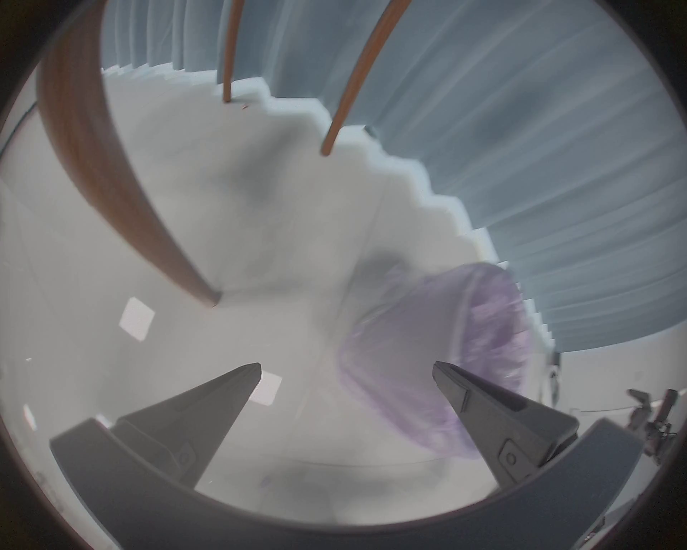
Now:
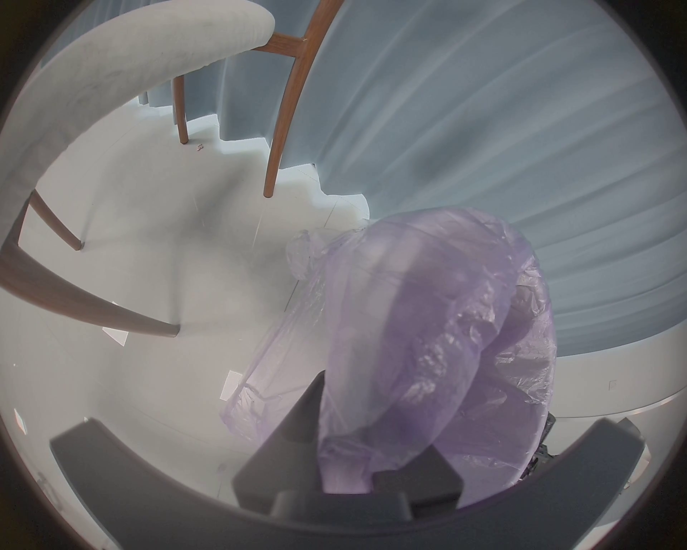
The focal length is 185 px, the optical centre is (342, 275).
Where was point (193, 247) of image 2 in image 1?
[242, 199]
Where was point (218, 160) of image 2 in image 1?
[265, 118]
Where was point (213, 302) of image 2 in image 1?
[268, 262]
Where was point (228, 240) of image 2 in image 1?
[285, 194]
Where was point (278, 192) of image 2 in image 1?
[335, 151]
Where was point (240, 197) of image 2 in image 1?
[295, 153]
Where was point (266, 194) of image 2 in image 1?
[324, 152]
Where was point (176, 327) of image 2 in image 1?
[217, 294]
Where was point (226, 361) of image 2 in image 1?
[283, 337]
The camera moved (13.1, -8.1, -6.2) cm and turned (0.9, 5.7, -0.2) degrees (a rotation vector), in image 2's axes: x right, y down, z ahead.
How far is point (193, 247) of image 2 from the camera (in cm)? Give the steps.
Same point in image 1: (242, 199)
Lens distortion: too large to triangulate
Depth by eye ~ 37.3 cm
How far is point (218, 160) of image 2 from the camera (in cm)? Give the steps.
Same point in image 1: (265, 118)
Lens distortion: too large to triangulate
Depth by eye ~ 44.2 cm
